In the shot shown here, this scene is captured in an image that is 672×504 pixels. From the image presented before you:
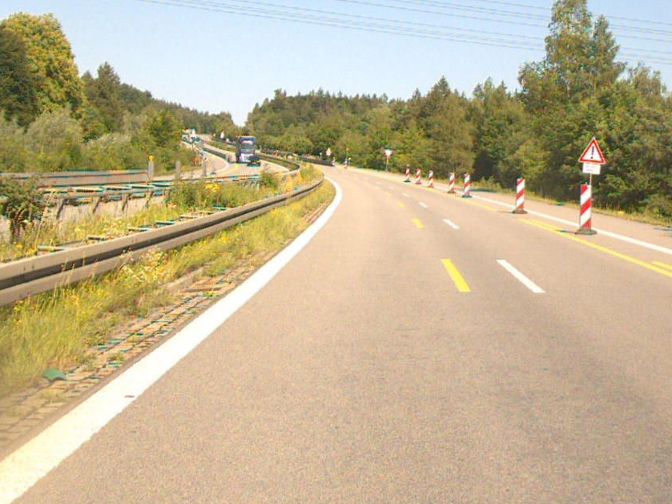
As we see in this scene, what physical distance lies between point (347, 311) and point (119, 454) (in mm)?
6975

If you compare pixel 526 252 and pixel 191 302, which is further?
pixel 526 252

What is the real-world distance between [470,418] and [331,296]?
746 cm

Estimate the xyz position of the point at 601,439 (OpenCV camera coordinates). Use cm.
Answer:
(148, 100, 722)

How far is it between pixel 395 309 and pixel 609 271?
6291 mm

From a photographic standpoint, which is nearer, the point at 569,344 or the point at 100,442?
the point at 100,442

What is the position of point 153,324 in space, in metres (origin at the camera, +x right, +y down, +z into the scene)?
(-1.75, 0.66, 12.66)

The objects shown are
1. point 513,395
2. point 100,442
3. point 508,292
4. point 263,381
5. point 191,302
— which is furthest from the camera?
point 508,292

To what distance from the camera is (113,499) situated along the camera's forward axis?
5959mm

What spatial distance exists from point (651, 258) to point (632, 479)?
15839 mm

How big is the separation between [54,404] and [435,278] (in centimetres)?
1001

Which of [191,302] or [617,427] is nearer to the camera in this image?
[617,427]

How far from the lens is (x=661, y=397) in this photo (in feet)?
28.3

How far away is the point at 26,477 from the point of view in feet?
21.1

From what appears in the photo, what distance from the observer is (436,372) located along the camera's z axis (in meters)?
9.62

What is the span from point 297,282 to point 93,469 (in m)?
10.6

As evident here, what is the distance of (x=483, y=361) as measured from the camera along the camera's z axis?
33.3ft

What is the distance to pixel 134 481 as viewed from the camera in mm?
6376

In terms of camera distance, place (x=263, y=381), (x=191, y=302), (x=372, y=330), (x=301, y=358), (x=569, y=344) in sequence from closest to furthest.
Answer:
(x=263, y=381) → (x=301, y=358) → (x=569, y=344) → (x=372, y=330) → (x=191, y=302)

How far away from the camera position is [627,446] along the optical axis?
7015mm

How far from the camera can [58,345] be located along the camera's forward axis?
993 centimetres

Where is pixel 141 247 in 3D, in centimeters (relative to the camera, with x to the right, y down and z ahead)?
(-215, -5, 1450)

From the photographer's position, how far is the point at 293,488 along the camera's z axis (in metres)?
6.21
